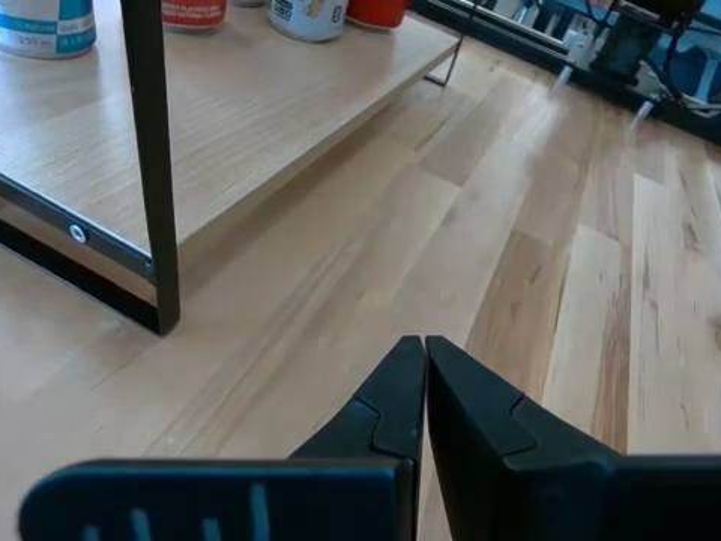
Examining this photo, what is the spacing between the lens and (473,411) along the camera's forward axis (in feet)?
0.227

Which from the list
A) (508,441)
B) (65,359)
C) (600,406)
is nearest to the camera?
(508,441)

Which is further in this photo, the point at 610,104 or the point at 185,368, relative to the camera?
the point at 610,104

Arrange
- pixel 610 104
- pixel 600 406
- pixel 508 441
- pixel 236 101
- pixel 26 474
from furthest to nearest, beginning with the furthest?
pixel 610 104 > pixel 236 101 > pixel 600 406 > pixel 26 474 > pixel 508 441

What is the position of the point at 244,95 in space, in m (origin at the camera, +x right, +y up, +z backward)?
(-0.065, 0.098, -0.276)

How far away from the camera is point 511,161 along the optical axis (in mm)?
406

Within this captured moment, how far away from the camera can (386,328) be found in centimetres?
23.7

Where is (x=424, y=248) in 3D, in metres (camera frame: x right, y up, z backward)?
(0.038, 0.013, -0.290)

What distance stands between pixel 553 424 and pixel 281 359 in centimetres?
15.8

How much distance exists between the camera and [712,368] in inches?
10.83

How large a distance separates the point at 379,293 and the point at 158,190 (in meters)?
0.131

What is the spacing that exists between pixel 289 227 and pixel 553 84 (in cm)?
46.7

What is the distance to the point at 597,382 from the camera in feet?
0.804

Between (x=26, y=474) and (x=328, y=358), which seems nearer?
(x=26, y=474)

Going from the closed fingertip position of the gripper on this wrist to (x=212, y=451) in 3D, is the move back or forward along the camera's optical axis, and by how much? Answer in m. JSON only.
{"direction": "forward", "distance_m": 0.066}

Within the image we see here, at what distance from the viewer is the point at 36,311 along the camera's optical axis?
19.8 centimetres

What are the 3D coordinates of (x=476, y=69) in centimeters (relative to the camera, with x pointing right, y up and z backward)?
(13.5, 23.1, -55.7)

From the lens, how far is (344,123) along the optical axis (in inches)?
11.19

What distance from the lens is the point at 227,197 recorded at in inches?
8.19

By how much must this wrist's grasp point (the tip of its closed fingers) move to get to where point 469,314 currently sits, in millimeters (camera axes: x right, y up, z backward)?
(43, -4, -150)

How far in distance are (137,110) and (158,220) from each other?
0.133 ft

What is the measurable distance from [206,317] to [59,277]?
0.209ft

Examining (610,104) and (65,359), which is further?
(610,104)

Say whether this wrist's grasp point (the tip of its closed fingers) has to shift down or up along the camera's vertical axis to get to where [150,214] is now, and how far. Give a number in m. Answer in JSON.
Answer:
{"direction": "up", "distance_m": 0.038}

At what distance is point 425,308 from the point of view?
0.253m

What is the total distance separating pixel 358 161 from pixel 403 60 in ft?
0.343

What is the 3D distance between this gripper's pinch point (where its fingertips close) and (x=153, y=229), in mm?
102
